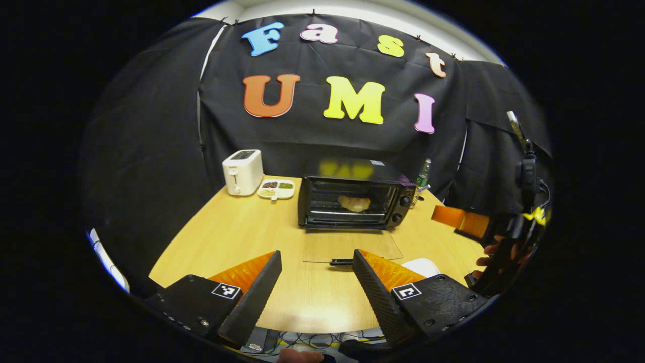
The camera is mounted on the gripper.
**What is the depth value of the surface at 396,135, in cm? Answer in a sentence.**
I'd estimate 77.0 centimetres.

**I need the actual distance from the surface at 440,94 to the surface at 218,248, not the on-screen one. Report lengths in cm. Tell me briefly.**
Somewhere around 131.7 centimetres.

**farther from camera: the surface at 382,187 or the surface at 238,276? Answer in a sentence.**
It would be the surface at 382,187.

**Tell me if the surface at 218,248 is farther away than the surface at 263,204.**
no

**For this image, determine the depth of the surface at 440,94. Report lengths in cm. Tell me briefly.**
Estimated at 62.4 centimetres.

